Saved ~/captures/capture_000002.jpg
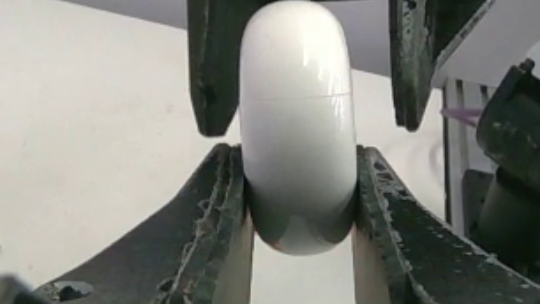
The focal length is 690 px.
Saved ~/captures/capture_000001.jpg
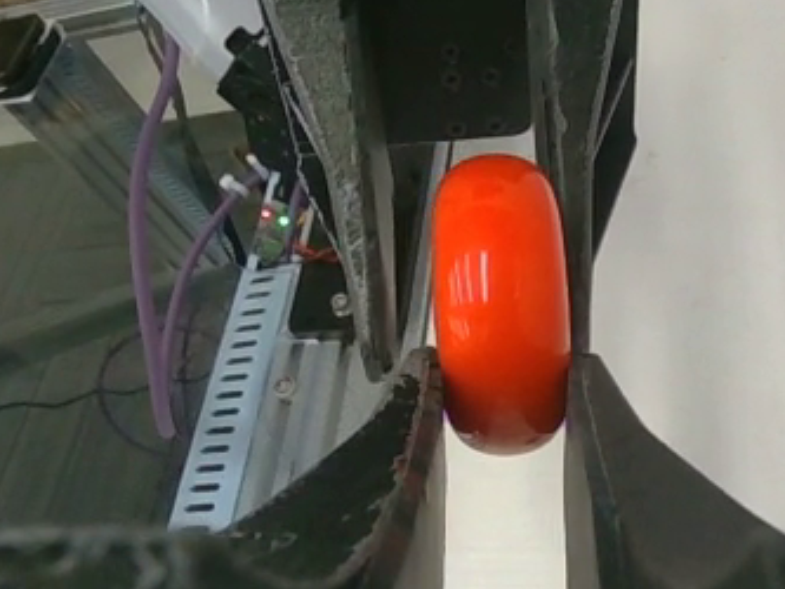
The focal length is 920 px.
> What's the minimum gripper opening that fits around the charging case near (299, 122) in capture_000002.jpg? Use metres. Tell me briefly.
Maybe 0.020m.
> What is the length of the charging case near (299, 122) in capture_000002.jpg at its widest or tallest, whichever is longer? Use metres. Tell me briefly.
0.047m.
